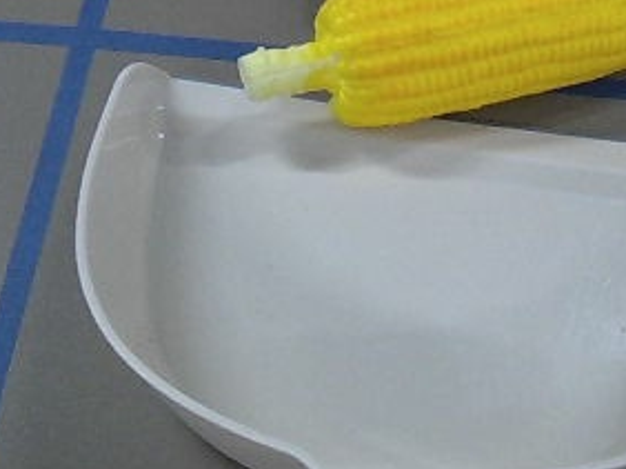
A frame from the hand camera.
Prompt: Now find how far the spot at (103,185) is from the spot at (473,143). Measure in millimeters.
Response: ~135 mm

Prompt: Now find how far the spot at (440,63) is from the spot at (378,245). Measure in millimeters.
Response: ~66 mm

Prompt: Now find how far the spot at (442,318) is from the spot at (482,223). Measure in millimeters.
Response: ~41 mm

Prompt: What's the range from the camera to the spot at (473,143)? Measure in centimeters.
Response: ~38.6 cm

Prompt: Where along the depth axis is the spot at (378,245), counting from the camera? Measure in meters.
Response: ~0.368 m

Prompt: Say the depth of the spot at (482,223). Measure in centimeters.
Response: ~37.1 cm

